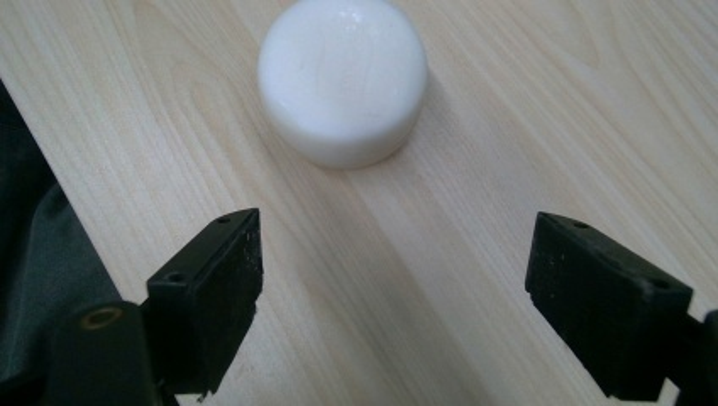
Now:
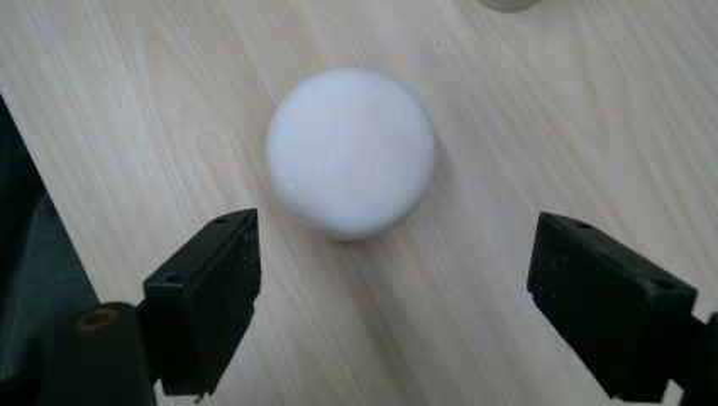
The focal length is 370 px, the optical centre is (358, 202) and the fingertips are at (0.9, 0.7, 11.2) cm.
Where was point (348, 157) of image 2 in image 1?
[339, 70]
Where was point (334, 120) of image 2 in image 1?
[322, 37]
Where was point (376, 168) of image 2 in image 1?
[369, 78]
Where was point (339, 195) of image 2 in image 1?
[334, 107]
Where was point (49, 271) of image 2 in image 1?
[51, 265]
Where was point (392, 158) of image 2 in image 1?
[383, 68]
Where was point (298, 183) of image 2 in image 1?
[293, 100]
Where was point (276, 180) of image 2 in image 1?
[271, 102]
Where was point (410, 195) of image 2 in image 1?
[405, 102]
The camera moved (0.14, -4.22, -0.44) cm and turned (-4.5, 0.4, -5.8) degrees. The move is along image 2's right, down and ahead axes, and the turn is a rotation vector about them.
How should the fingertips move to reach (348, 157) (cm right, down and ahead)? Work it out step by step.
Same point in image 1: (339, 70)
Lens distortion: small
Without the rotation = (339, 70) rotated by (4.5, -0.4, 5.8) degrees = (351, 35)
Shift in y = 35 - 157 = -122 px
Pixels from centre = 35 - 202 = -167 px
Depth = (focal length * move down - pixels from centre * move ahead) / shift = (370 * (-4.22) - (-167) * (-0.44)) / (-122) = (-1561.4 - 73.48) / (-122) = -1634.88 / (-122) = 13.4 cm
Right of the camera = (x - centre x) * depth / focal length = (348 - 358) * 13.4 / 370 = -0.4 cm
Down from the camera = (y - centre y) * depth / focal length = (157 - 202) * 13.4 / 370 = -1.6 cm
From the fingertips = (right, down, depth) - fingertips = (-0.4, -1.6, 13.4) - (0.9, 0.7, 11.2) = (-1.3, -2.3, 2.2) cm
Is that point where the fingertips would close? no
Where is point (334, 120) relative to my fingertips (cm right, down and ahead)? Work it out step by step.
Same point in image 1: (322, 37)
Lens distortion: small
Without the rotation = (322, 37) rotated by (4.5, -0.4, 5.8) degrees = (337, -2)
Shift in y = -2 - 120 = -122 px
Pixels from centre = -2 - 202 = -204 px
Depth = (focal length * move down - pixels from centre * move ahead) / shift = (370 * (-4.22) - (-204) * (-0.44)) / (-122) = (-1561.4 - 89.76) / (-122) = -1651.16 / (-122) = 13.5 cm
Right of the camera = (x - centre x) * depth / focal length = (334 - 358) * 13.5 / 370 = -0.9 cm
Down from the camera = (y - centre y) * depth / focal length = (120 - 202) * 13.5 / 370 = -3.0 cm
From the fingertips = (right, down, depth) - fingertips = (-0.9, -3.0, 13.5) - (0.9, 0.7, 11.2) = (-1.8, -3.7, 2.3) cm
Is that point where the fingertips would close? no
